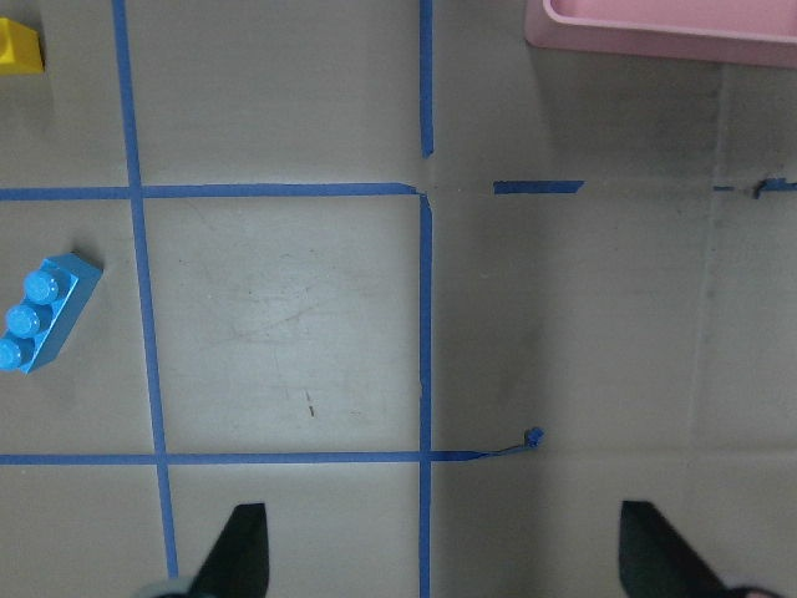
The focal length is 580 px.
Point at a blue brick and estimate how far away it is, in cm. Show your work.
Location: (59, 289)
Opposite edges: (11, 369), (76, 256)
Span in the image = √((76 - 11)² + (369 - 256)²) = 130 px
Actual span ≈ 10.1 cm
Depth = focal length · actual span / span in the image = 580 · 10.1 / 130 = 45.1 cm
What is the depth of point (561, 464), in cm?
53.0
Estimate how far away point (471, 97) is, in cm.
46.3
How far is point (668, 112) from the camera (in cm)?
46.7
